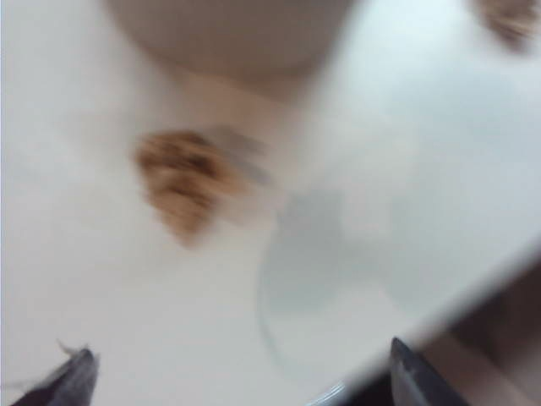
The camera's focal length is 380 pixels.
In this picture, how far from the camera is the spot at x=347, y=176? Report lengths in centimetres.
25.7 centimetres
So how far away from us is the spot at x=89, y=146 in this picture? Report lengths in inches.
9.1 inches
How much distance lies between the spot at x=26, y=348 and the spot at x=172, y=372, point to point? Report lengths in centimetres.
7.7 centimetres
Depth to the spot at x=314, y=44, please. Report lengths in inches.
9.0 inches
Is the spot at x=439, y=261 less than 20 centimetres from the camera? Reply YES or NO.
NO
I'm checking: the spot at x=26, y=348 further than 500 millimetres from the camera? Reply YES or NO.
NO
